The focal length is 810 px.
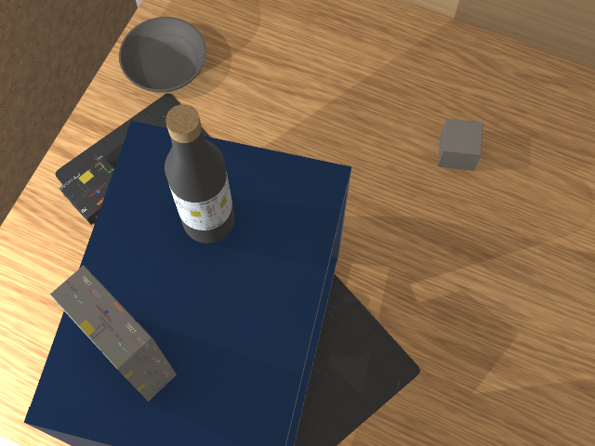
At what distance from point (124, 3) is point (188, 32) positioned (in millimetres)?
489

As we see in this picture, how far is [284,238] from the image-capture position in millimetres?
922

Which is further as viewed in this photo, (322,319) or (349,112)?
(349,112)

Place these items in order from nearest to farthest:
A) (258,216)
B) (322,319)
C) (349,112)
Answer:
(258,216) → (322,319) → (349,112)

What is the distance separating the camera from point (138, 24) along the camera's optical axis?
4.516 feet

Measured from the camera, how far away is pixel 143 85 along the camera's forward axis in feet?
4.293

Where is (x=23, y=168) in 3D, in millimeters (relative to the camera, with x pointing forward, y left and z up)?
(1626, 554, 110)

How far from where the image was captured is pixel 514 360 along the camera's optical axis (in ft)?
3.807

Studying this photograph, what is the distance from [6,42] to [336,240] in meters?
0.707

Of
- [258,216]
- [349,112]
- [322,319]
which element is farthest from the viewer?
[349,112]

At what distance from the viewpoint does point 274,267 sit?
2.982 ft

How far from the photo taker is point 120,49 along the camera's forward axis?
131.3cm

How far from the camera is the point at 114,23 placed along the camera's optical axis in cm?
175.5

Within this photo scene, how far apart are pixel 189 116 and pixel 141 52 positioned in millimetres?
675

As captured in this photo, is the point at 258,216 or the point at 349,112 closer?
the point at 258,216

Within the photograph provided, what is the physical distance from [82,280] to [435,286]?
0.615 meters

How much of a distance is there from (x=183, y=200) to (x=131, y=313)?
15.8cm

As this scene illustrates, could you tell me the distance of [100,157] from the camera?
49.24 inches

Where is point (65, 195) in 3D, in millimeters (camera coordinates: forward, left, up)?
(1231, 354, 42)

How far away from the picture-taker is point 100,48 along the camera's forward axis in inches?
68.47

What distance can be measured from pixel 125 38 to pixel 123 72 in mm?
64

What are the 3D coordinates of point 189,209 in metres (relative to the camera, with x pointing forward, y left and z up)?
(0.833, 0.111, 0.014)
